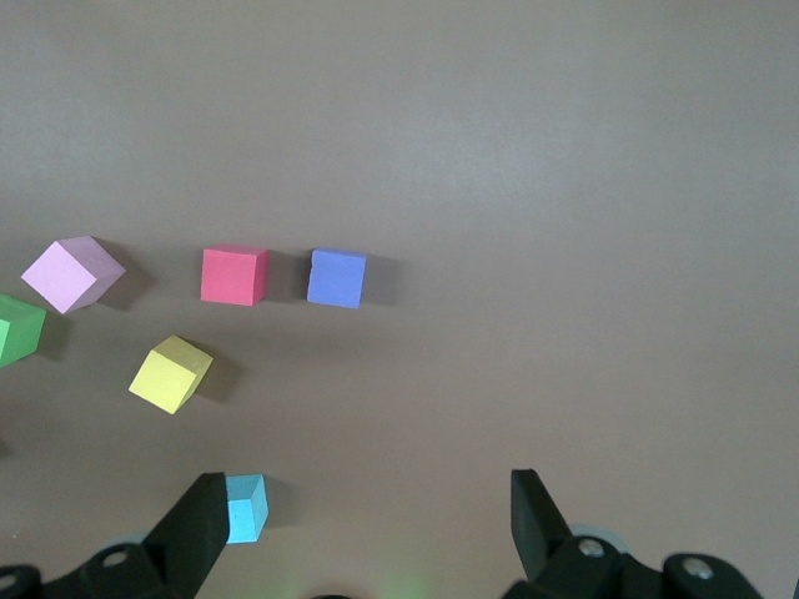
Operator: Nudging the blue block near (337, 271) sideways with fingers on its left side in the camera's view: toward the gripper or away from the gripper?
Robot: toward the gripper
Operator: If the gripper's lateral error is its position minus the blue block near (337, 271)'s, with rightward positive in the camera view, is that error positive or negative?
Robot: positive
